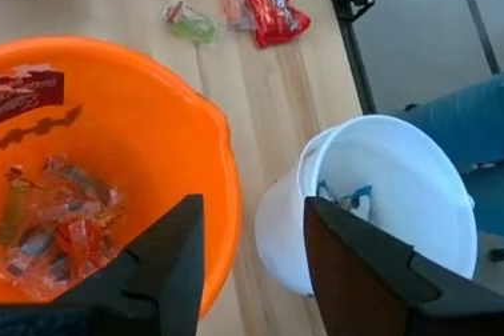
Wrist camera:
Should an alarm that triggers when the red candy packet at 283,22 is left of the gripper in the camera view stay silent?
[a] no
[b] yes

b

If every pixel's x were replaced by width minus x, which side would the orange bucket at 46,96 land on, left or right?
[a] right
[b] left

a

